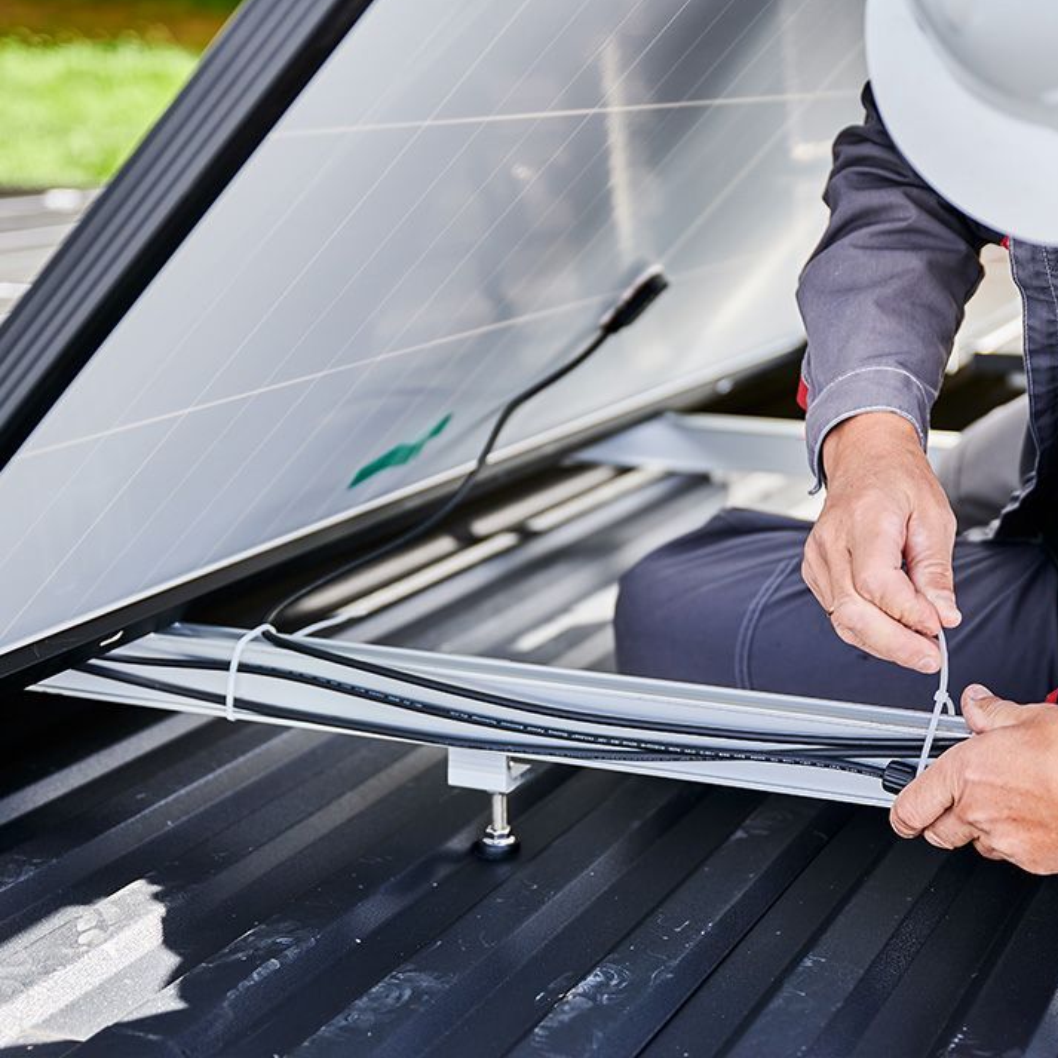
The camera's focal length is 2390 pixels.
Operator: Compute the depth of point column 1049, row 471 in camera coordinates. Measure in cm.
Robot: 185cm
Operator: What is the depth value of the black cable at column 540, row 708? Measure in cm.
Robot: 173cm
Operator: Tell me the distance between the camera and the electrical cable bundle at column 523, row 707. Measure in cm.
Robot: 173cm
